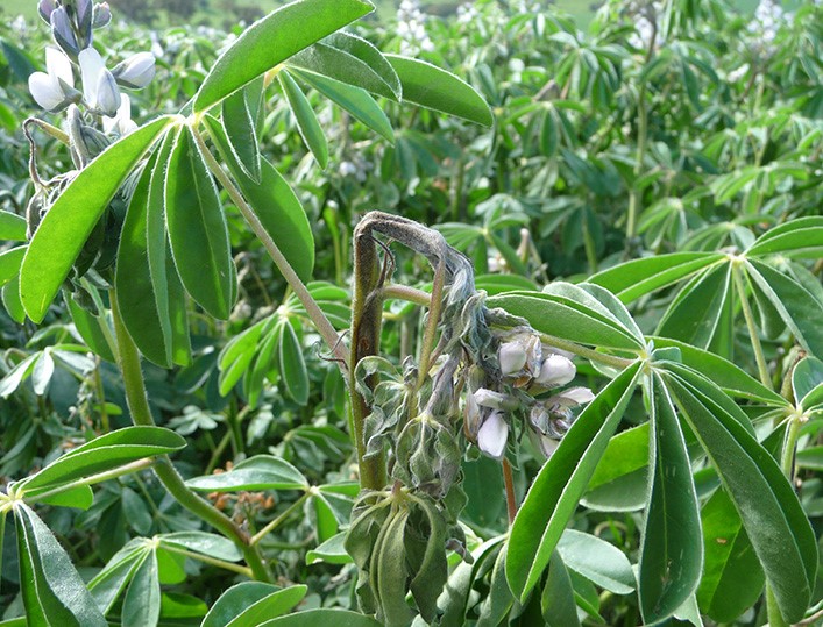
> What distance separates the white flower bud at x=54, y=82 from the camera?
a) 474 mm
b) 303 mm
b) 303 mm
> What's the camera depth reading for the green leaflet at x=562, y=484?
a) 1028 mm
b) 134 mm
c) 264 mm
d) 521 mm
c) 264 mm
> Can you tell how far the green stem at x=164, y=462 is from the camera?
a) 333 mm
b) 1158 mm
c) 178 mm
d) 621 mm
a) 333 mm
